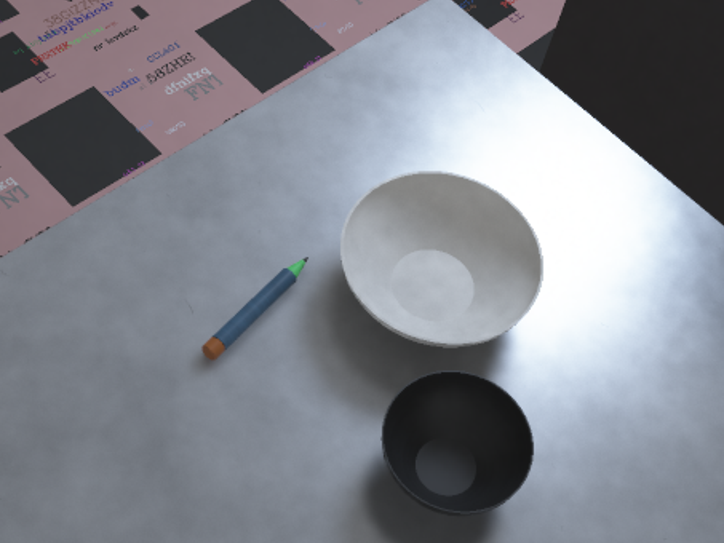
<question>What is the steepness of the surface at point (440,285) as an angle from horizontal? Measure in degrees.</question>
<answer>0 deg</answer>
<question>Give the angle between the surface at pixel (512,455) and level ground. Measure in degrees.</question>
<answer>57 deg</answer>
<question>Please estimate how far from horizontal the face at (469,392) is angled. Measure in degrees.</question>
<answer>64 deg</answer>
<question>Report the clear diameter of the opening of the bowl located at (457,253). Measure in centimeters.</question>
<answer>15 centimetres</answer>
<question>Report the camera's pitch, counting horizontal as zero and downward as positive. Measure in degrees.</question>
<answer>56 deg</answer>
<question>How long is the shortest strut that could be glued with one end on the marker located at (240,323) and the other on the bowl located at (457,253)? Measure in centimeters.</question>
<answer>4 centimetres</answer>
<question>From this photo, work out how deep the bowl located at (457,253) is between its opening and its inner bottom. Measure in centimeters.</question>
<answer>4 centimetres</answer>
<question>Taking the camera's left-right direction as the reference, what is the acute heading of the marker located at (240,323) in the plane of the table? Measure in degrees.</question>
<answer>52 deg</answer>
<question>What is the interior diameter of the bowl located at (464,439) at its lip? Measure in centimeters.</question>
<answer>10 centimetres</answer>
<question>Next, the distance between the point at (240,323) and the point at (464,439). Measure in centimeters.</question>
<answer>18 centimetres</answer>
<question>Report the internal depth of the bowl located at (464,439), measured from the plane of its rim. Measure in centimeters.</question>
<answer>5 centimetres</answer>
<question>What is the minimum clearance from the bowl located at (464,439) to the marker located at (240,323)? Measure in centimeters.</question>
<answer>13 centimetres</answer>
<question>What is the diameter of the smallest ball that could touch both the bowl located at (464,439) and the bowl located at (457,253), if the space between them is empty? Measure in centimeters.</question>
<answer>2 centimetres</answer>
